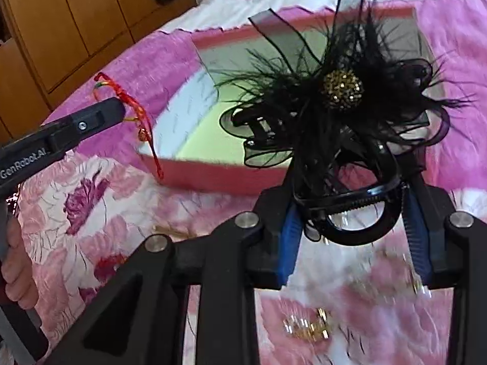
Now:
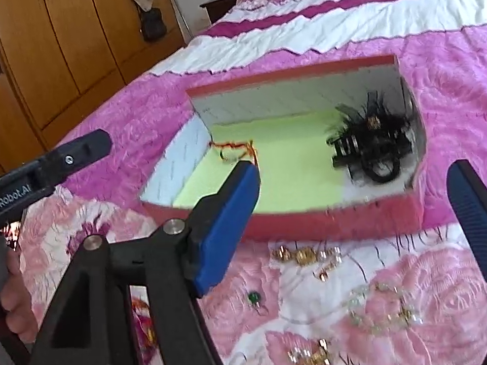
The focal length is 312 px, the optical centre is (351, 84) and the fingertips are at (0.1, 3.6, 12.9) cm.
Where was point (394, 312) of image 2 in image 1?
[402, 281]
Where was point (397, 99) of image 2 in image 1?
[413, 57]
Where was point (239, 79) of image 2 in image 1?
[250, 34]
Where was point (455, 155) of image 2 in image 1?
[473, 118]
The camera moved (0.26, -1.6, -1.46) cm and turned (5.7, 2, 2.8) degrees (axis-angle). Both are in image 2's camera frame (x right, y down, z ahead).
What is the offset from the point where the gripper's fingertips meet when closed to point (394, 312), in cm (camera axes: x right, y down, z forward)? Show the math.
Match in image 1: (402, 281)
Lens distortion: too large to triangulate
Estimated depth ≈ 16.1 cm
Right of the camera ≈ 2.8 cm
Down from the camera ≈ 14.7 cm
Offset = (right, down, depth) − fingertips = (2.8, 14.7, 16.1) − (0.1, 3.6, 12.9) = (2.7, 11.1, 3.2) cm
Between the fingers? no
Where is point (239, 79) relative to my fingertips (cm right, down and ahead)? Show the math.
Match in image 1: (250, 34)
Lens distortion: too large to triangulate
Estimated depth ≈ 34.3 cm
Right of the camera ≈ -12.9 cm
Down from the camera ≈ -0.5 cm
Offset = (right, down, depth) − fingertips = (-12.9, -0.5, 34.3) − (0.1, 3.6, 12.9) = (-13.0, -4.1, 21.4) cm
Between the fingers? no
